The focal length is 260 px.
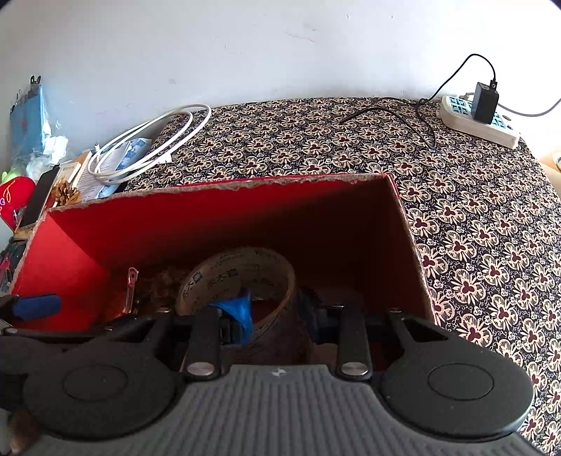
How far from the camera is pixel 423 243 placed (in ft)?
0.830

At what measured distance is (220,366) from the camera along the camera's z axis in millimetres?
59

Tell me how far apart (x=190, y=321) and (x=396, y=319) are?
69mm

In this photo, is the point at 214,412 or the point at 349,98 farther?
the point at 349,98

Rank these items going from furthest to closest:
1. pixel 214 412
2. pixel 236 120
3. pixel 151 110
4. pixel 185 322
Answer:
pixel 151 110 > pixel 236 120 > pixel 185 322 > pixel 214 412

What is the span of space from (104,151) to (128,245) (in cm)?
44.3

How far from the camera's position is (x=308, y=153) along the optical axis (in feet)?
1.193

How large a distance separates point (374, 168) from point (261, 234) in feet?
0.714

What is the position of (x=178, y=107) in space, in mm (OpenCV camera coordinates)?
(-231, -273, 511)

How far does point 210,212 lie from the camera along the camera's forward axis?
0.174m

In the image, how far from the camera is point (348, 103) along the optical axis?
1.458 feet

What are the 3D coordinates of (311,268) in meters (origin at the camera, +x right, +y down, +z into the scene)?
(0.025, 0.033, 0.222)

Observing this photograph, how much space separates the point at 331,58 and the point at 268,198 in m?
0.408

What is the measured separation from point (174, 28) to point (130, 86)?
177mm

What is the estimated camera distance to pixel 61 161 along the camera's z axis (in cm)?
52.7

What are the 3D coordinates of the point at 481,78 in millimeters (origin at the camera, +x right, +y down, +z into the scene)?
(429, -325, 368)

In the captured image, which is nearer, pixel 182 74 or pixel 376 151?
pixel 376 151

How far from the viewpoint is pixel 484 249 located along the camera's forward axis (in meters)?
0.235

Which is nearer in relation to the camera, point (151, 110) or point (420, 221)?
point (420, 221)

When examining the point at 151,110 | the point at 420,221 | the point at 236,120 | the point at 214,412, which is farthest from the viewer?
the point at 151,110

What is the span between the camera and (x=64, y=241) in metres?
0.193

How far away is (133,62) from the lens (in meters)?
0.415

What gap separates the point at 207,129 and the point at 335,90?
26.1 centimetres
